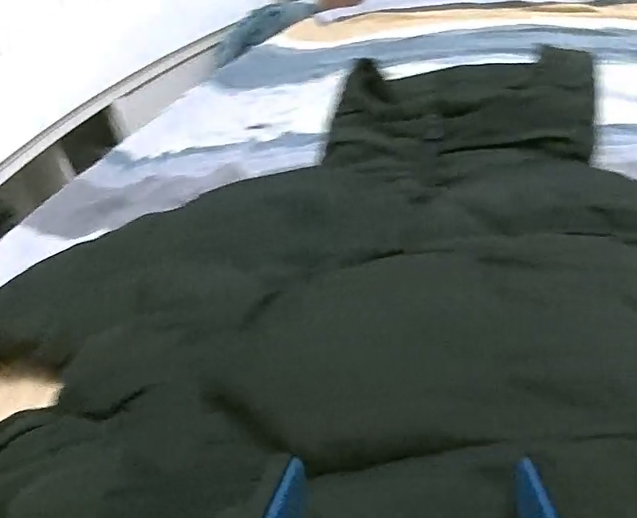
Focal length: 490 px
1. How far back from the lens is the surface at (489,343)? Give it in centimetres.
Somewhere near 17.5 cm.
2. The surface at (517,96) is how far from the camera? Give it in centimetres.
Looks like 41.0 cm.
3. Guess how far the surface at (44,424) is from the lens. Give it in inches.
Approximately 12.2 in.
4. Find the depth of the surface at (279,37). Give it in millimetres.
That's 1429 mm.
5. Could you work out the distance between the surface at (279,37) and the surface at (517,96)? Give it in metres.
About 1.197 m apart.
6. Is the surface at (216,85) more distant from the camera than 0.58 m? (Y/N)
Y.
